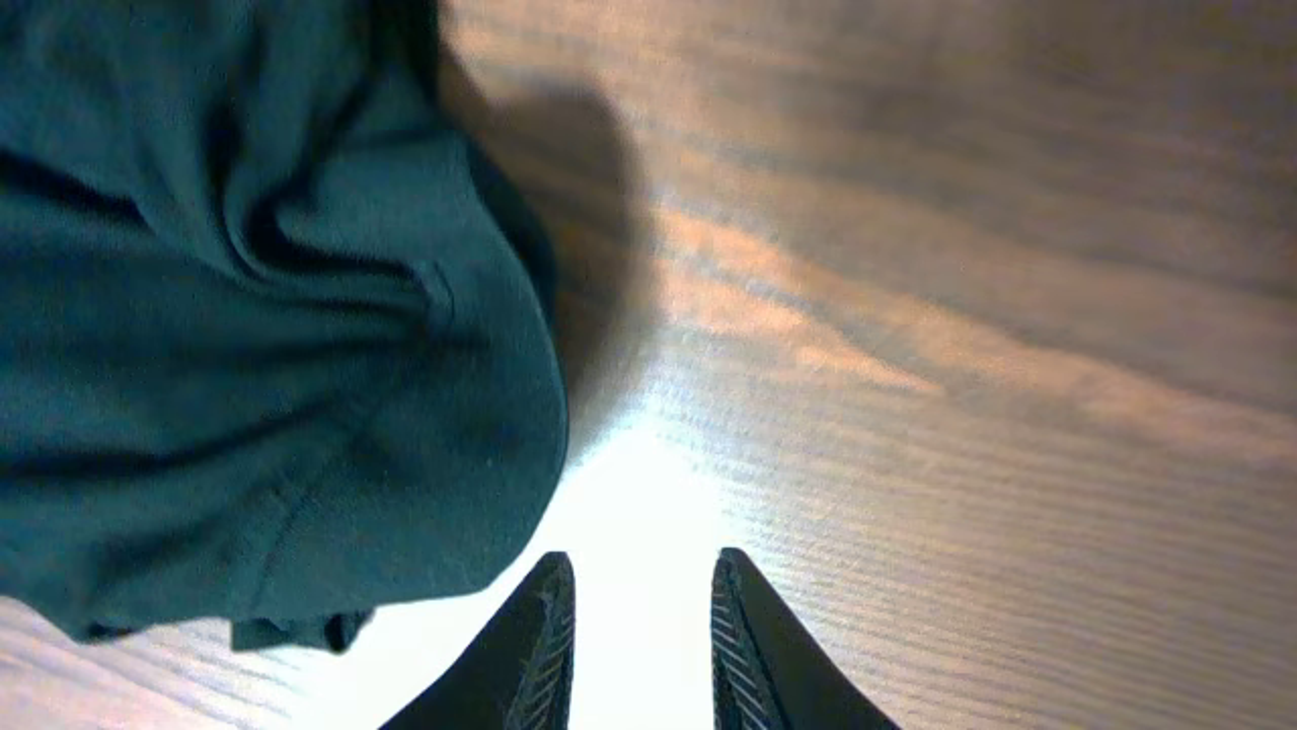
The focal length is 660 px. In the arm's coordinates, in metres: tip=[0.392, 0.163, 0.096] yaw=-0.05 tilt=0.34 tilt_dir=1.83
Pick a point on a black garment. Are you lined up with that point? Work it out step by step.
Black garment: pixel (286, 412)
Where the gripper would land: (681, 442)
Offset right in the image ≈ -0.102 m
Offset up in the image ≈ 0.013 m
Image right, in the arm's axes = (cos(yaw), sin(yaw)) = (cos(-0.05), sin(-0.05)) = (0.999, -0.050)
Image up, in the arm's axes = (-sin(yaw), cos(yaw)) = (0.050, 0.999)
Move = offset right × image right + offset up × image up = -0.102 × (0.999, -0.050) + 0.013 × (0.050, 0.999) = (-0.101, 0.018) m
Goal = tip + move = (0.392, 0.163) + (-0.101, 0.018) = (0.291, 0.181) m
Distance to move = √((-0.101)² + 0.018²) = 0.103 m
Lined up (within 0.02 m)? 0.103 ≥ 0.02, so no
